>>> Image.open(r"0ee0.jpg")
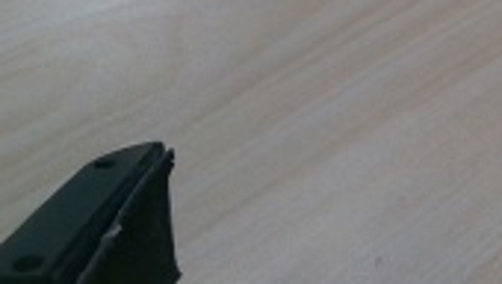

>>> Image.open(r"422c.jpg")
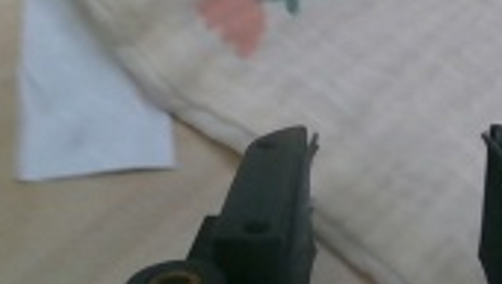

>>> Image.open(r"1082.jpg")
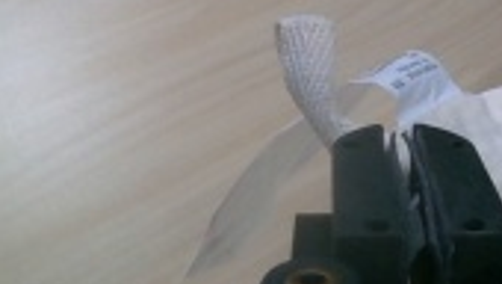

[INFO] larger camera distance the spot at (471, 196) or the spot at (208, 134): spot at (208, 134)
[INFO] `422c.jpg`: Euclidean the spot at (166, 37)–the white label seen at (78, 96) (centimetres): 2.3
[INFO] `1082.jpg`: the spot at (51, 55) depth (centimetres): 34.5
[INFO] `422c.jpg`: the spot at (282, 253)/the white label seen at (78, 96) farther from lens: white label seen at (78, 96)
